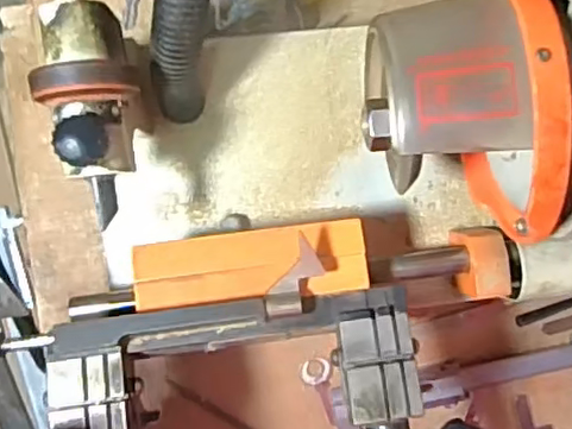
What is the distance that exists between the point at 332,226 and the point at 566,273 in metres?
0.108

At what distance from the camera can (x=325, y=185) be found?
36.9 cm

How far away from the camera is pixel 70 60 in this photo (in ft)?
0.917

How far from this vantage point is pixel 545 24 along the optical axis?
9.73 inches

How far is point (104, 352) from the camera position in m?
0.299

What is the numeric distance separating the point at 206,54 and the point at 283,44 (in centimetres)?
3.9

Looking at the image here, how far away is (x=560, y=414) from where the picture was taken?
1.397 feet

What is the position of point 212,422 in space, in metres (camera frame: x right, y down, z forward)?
(-0.042, 0.120, 0.419)

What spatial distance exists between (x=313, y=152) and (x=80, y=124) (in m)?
0.132

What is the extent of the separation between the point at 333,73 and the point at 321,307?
0.416ft

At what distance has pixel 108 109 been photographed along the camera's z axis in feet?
0.926

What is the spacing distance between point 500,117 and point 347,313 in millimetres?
106

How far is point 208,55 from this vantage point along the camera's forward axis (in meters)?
0.367

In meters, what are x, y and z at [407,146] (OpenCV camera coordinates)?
(0.044, -0.024, 0.258)

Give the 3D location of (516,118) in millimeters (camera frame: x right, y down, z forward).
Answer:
(82, -34, 249)

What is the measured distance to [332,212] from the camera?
37.0 cm

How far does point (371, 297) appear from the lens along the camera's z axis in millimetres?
309

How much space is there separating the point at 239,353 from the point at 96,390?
13.3 centimetres
